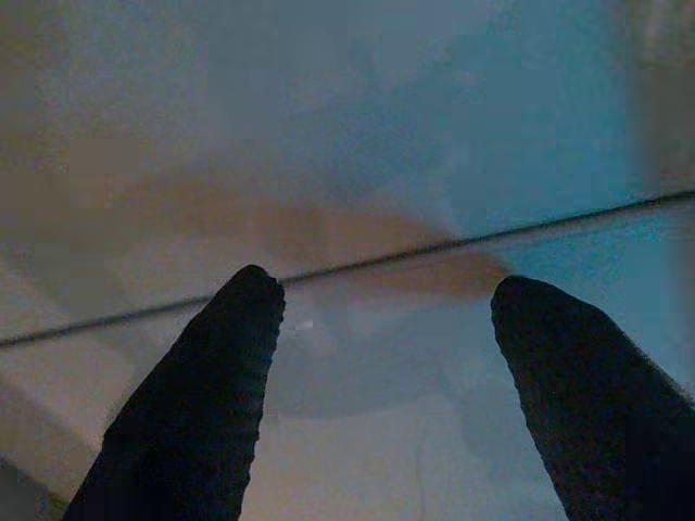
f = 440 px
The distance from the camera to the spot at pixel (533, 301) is 8.5 cm.
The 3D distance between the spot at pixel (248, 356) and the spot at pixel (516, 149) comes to 6.9 cm.
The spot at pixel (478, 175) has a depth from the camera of 9.7 cm.
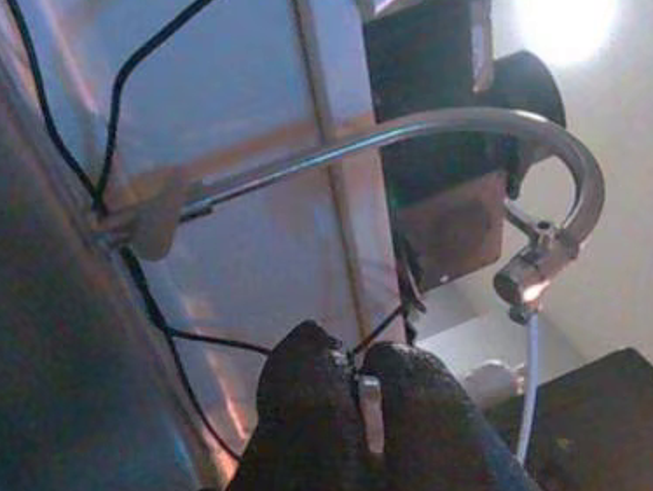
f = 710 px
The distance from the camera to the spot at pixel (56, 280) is 48.5 cm.
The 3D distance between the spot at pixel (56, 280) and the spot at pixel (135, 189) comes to 10.1 cm.
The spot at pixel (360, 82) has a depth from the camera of 54.8 cm.
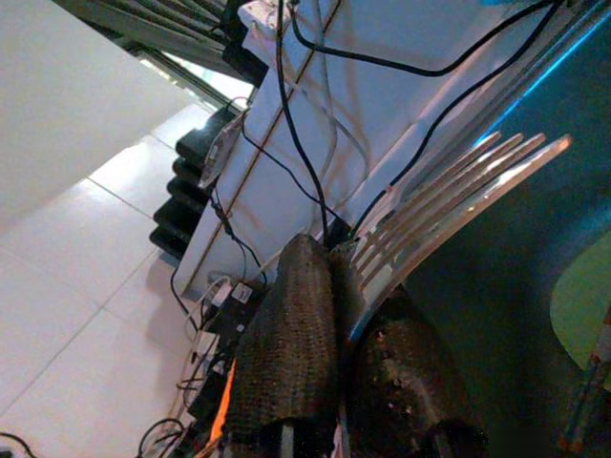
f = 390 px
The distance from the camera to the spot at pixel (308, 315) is 6.5 cm.
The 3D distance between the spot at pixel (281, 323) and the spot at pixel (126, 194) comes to 114.1 cm.
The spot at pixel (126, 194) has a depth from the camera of 107.9 cm.
